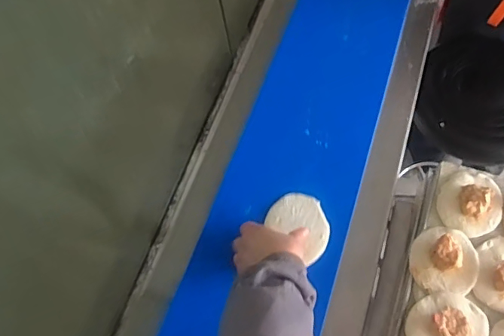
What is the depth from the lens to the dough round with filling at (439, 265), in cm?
64.5
